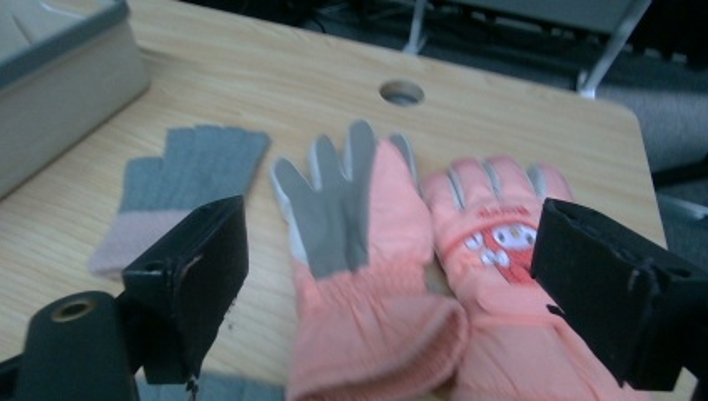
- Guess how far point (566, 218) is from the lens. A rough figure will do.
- 82mm.
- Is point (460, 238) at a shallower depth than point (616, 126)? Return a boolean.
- True
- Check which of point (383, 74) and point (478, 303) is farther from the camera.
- Point (383, 74).
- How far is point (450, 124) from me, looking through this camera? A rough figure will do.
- 367mm.
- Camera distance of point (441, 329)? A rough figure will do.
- 184mm.
